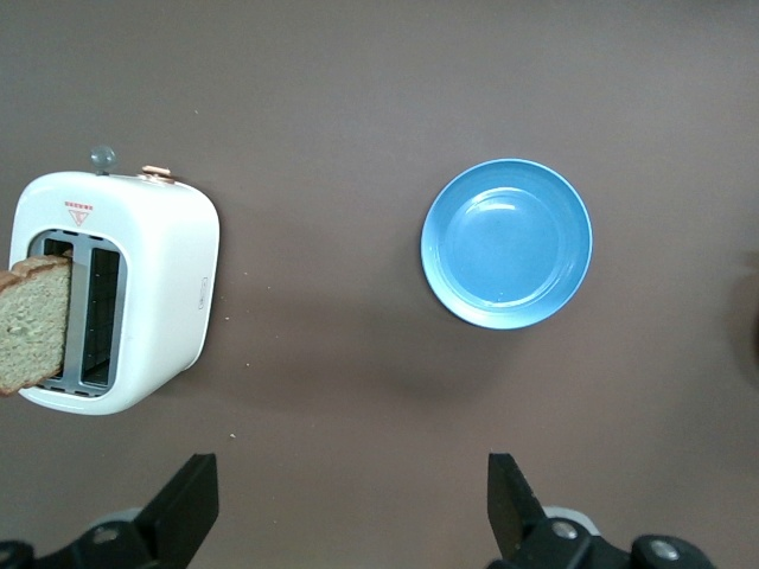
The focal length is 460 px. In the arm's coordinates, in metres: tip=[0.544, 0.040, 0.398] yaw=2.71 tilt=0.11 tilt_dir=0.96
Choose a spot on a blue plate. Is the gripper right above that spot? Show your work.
Blue plate: at (506, 234)
Spot straight below the gripper: (381, 275)
Error right in the image ≈ 0.150 m
Error up in the image ≈ 0.049 m
Image right, in the arm's axes = (cos(yaw), sin(yaw)) = (cos(2.71), sin(2.71)) = (-0.908, 0.418)
Image up, in the arm's axes = (-sin(yaw), cos(yaw)) = (-0.418, -0.908)
Move = error right * image right + error up * image up = 0.150 * (-0.908, 0.418) + 0.049 * (-0.418, -0.908) = (-0.157, 0.018) m
Target = tip + move = (0.544, 0.040) + (-0.157, 0.018) = (0.387, 0.058) m
Distance to move = sqrt((-0.157)^2 + 0.018^2) = 0.158 m
Lined up (within 0.02 m)? 0.158 >= 0.02, so no
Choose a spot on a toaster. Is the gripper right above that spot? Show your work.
Toaster: at (138, 234)
Spot straight below the gripper: (381, 275)
Error right in the image ≈ -0.206 m
Error up in the image ≈ 0.067 m
Image right, in the arm's axes = (cos(yaw), sin(yaw)) = (cos(2.71), sin(2.71)) = (-0.908, 0.418)
Image up, in the arm's axes = (-sin(yaw), cos(yaw)) = (-0.418, -0.908)
Move = error right * image right + error up * image up = -0.206 * (-0.908, 0.418) + 0.067 * (-0.418, -0.908) = (0.159, -0.147) m
Target = tip + move = (0.544, 0.040) + (0.159, -0.147) = (0.703, -0.107) m
Distance to move = sqrt(0.159^2 + (-0.147)^2) = 0.217 m
Lined up (within 0.02 m)? 0.217 >= 0.02, so no
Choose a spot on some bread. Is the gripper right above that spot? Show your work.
Bread: at (36, 289)
Spot straight below the gripper: (381, 275)
Error right in the image ≈ -0.278 m
Error up in the image ≈ 0.026 m, ignoring height (the point only appears below the landing spot because of the viewpoint)
Image right, in the arm's axes = (cos(yaw), sin(yaw)) = (cos(2.71), sin(2.71)) = (-0.908, 0.418)
Image up, in the arm's axes = (-sin(yaw), cos(yaw)) = (-0.418, -0.908)
Move = error right * image right + error up * image up = -0.278 * (-0.908, 0.418) + 0.026 * (-0.418, -0.908) = (0.242, -0.140) m
Target = tip + move = (0.544, 0.040) + (0.242, -0.140) = (0.786, -0.100) m
Distance to move = sqrt(0.242^2 + (-0.140)^2) = 0.280 m
Lined up (within 0.02 m)? 0.280 >= 0.02, so no
